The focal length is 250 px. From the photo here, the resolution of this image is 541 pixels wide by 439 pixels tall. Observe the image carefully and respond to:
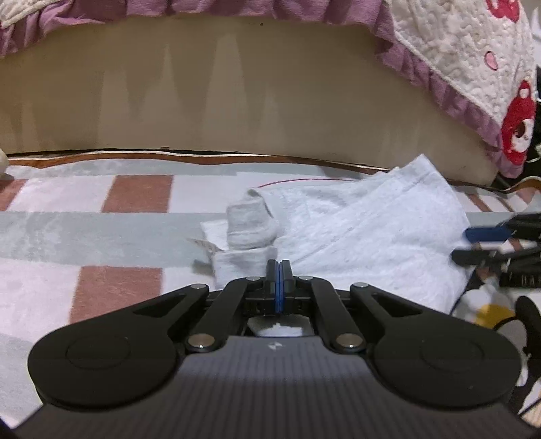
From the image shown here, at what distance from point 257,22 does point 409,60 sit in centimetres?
22.4

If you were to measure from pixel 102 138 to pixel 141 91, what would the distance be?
89 millimetres

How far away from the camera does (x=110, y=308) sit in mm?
120

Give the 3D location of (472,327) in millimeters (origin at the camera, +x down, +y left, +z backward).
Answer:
(37, -63, -54)

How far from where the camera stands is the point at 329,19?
22.2 centimetres

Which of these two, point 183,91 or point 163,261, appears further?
point 183,91

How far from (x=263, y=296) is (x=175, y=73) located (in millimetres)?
281

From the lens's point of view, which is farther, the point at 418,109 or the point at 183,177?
the point at 418,109

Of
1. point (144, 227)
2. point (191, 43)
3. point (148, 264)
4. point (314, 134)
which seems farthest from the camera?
point (314, 134)

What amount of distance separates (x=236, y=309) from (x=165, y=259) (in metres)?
0.101

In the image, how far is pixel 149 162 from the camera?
25.7 cm

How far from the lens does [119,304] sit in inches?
4.90

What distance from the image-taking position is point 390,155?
40.3 centimetres

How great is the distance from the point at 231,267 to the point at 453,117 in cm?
45.0

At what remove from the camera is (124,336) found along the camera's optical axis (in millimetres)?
56

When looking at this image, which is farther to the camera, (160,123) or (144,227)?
(160,123)

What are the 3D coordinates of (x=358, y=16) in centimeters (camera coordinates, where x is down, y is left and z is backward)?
(-20.6, -9.1, -19.9)

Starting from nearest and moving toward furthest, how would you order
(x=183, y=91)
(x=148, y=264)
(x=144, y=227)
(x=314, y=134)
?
(x=148, y=264) → (x=144, y=227) → (x=183, y=91) → (x=314, y=134)

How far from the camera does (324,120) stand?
13.40 inches

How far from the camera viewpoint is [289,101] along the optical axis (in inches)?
12.33

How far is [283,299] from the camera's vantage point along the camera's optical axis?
9.8 centimetres

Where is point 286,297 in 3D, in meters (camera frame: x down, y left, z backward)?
(0.035, -0.005, -0.098)

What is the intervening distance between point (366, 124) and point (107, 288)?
0.383 m
